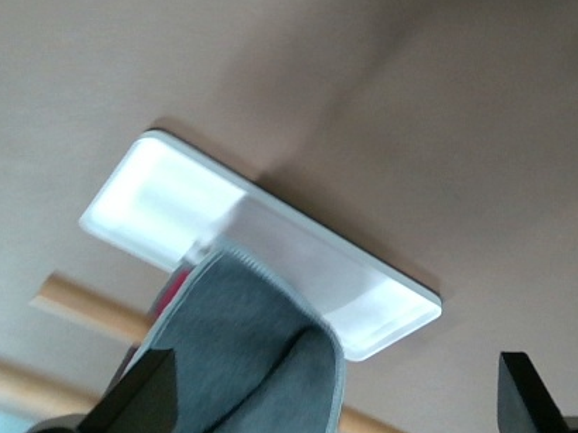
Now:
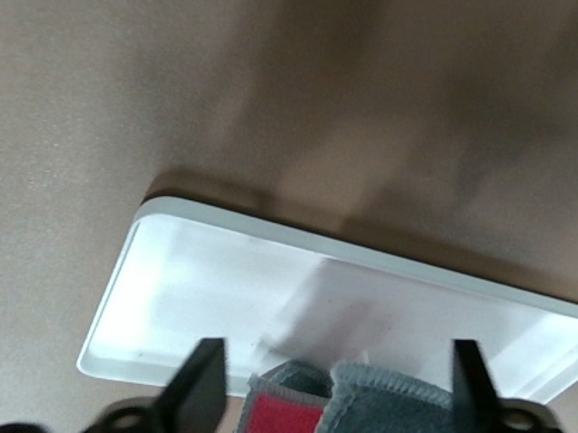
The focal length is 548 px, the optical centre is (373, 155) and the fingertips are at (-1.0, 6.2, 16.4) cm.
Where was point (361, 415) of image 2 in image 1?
[224, 269]
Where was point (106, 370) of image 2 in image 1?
[96, 231]
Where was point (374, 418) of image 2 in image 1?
[231, 273]
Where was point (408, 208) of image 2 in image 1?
[300, 177]
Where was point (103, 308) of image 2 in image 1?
[104, 189]
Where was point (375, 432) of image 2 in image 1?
[231, 283]
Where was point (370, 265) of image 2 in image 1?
[273, 207]
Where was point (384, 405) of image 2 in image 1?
[239, 269]
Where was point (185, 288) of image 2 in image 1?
[158, 192]
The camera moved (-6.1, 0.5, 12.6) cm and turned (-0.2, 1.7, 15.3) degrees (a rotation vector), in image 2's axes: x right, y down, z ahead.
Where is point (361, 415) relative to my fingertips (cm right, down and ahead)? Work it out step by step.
In image 1: (224, 269)
Lens distortion: small
With the camera's turn undone = (224, 269) rotated by (0.2, -1.7, -15.3) degrees = (242, 306)
Disparity in x = 242 - 361 = -119 px
Pixels from centre = 242 - 373 = -131 px
Depth = (focal length * move right - pixels from centre * move ahead) / disparity = (548 * (-6.1) - (-131) * 12.6) / (-119) = (-3342.8 - (-1650.6)) / (-119) = -1692.2 / (-119) = 14.2 cm
Right of the camera = (x - centre x) * depth / focal length = (361 - 373) * 14.2 / 548 = -0.3 cm
Down from the camera = (y - centre y) * depth / focal length = (415 - 155) * 14.2 / 548 = 6.7 cm
From the fingertips = (right, down, depth) - fingertips = (-0.3, 6.7, 14.2) - (-1.0, 6.2, 16.4) = (0.7, 0.5, -2.2) cm
If I closed now, would that point be between the fingertips? yes
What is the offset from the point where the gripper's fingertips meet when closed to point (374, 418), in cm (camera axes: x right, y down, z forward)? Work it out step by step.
In image 1: (231, 273)
Lens distortion: small
With the camera's turn undone = (231, 273) rotated by (0.2, -1.7, -15.3) degrees = (250, 308)
Disparity in x = 250 - 374 = -124 px
Pixels from centre = 250 - 373 = -123 px
Depth = (focal length * move right - pixels from centre * move ahead) / disparity = (548 * (-6.1) - (-123) * 12.6) / (-124) = (-3342.8 - (-1549.8)) / (-124) = -1793 / (-124) = 14.5 cm
Right of the camera = (x - centre x) * depth / focal length = (374 - 373) * 14.5 / 548 = 0.0 cm
Down from the camera = (y - centre y) * depth / focal length = (418 - 155) * 14.5 / 548 = 7.0 cm
From the fingertips = (right, down, depth) - fingertips = (0.0, 7.0, 14.5) - (-1.0, 6.2, 16.4) = (1.0, 0.8, -1.9) cm
If I closed now, would that point be between the fingertips? yes
